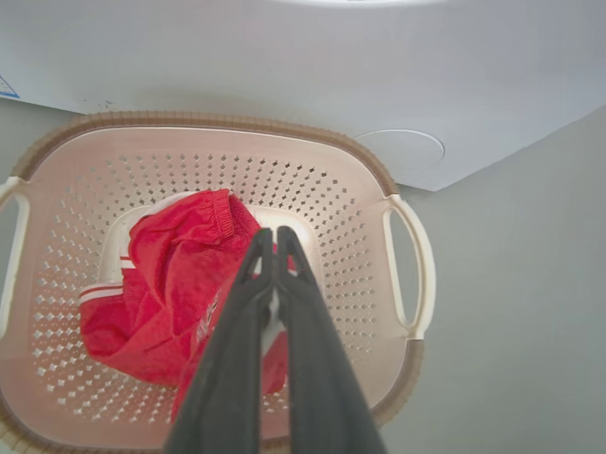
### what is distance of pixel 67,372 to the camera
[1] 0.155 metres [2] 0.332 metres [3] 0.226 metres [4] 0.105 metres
[3] 0.226 metres

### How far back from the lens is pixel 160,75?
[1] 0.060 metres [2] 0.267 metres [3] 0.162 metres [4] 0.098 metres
[2] 0.267 metres

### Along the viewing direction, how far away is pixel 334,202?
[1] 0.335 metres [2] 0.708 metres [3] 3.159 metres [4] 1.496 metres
[1] 0.335 metres

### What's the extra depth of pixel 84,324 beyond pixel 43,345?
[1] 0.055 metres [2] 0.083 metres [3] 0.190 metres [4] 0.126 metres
[1] 0.055 metres

